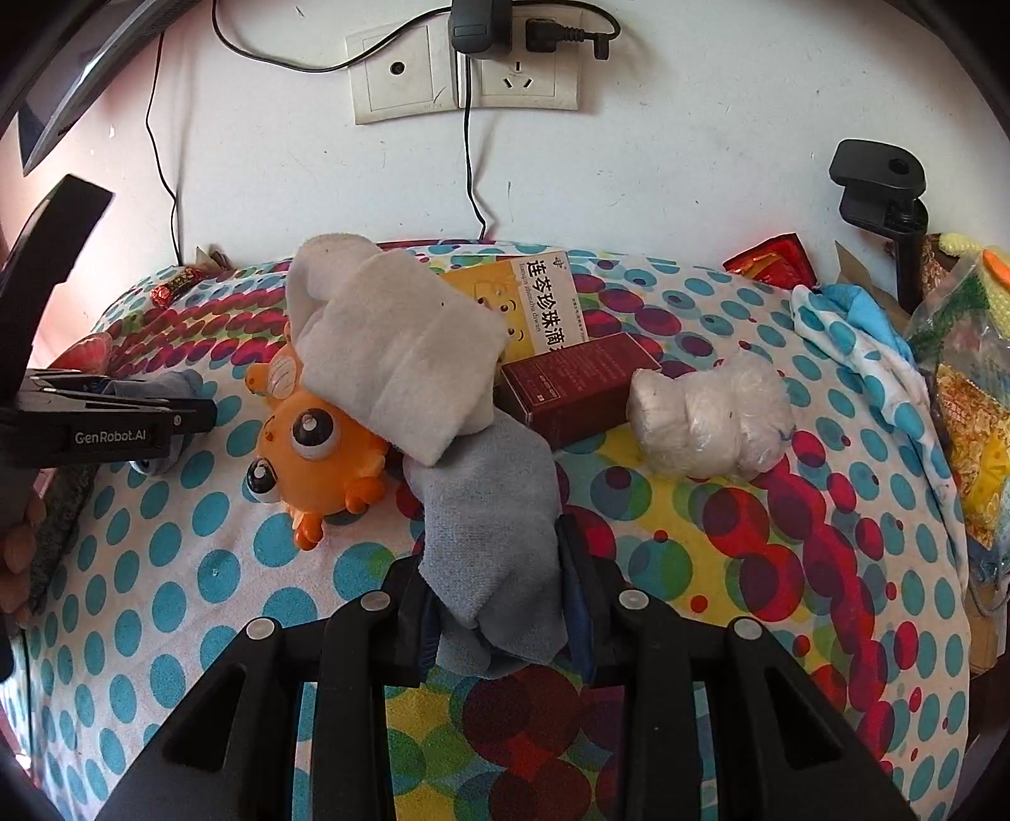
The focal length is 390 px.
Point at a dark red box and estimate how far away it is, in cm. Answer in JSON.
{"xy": [569, 395], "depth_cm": 13.9}
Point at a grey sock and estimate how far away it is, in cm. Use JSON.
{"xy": [489, 497], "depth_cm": 9.6}
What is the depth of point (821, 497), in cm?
13.3
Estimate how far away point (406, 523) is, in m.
0.14
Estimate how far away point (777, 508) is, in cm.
13.3
